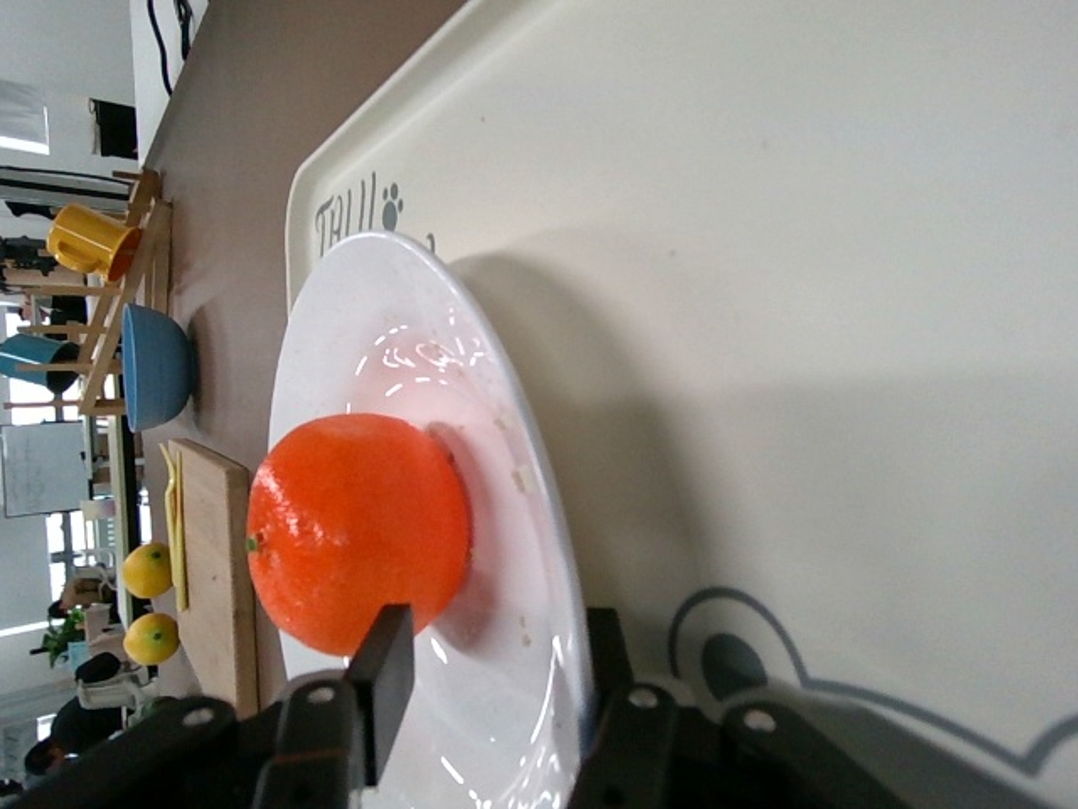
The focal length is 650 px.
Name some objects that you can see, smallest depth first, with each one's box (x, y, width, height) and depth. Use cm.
white tray: [288, 0, 790, 801], 12.2 cm
orange fruit: [248, 415, 222, 241], 18.0 cm
wooden cutting board: [168, 440, 91, 278], 54.3 cm
blue bowl: [121, 303, 74, 128], 63.9 cm
yellow mug: [47, 204, 94, 77], 72.5 cm
yellow lemon: [121, 543, 51, 55], 79.7 cm
yellow lemon: [123, 613, 57, 53], 82.2 cm
teal mug: [0, 334, 79, 60], 83.0 cm

